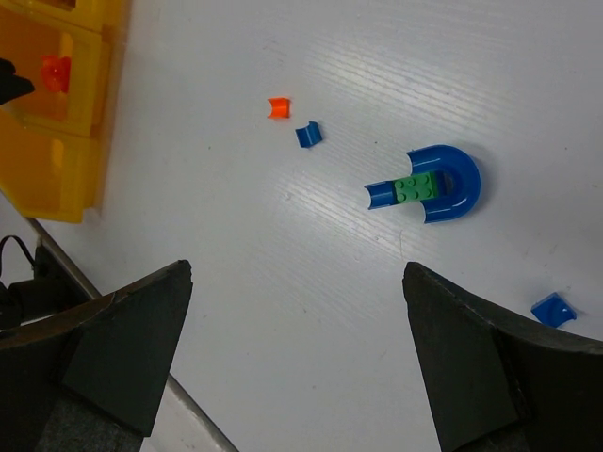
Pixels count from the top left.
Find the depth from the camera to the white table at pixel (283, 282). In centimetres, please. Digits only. 33.1
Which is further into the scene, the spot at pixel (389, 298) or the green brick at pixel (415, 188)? spot at pixel (389, 298)
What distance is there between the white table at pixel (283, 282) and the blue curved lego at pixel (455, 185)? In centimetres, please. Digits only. 17.1
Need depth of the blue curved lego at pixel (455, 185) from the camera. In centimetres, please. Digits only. 22.8
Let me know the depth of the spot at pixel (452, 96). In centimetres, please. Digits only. 23.3
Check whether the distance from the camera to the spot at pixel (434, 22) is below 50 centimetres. Yes
